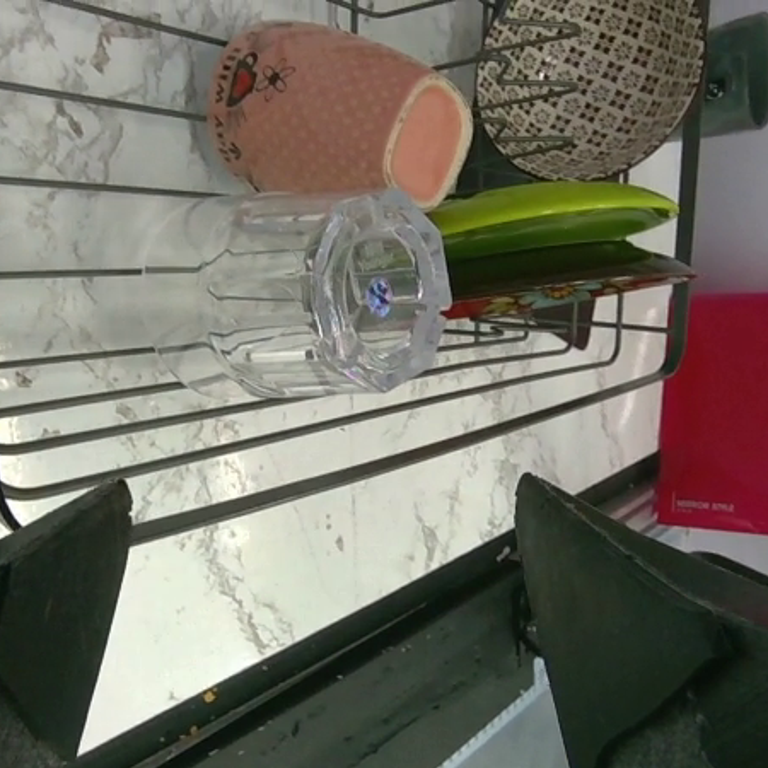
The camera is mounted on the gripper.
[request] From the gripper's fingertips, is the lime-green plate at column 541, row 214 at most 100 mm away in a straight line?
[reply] No
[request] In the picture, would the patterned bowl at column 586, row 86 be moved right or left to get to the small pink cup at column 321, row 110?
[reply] left
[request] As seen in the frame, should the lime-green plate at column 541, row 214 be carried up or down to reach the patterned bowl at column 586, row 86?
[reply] up
